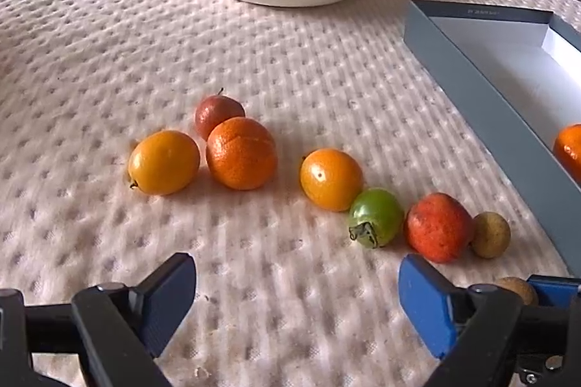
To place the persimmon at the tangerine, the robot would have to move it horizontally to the left in the image.
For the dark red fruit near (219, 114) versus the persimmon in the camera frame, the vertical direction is up.
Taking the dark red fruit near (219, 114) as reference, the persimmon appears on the right side in the photo.
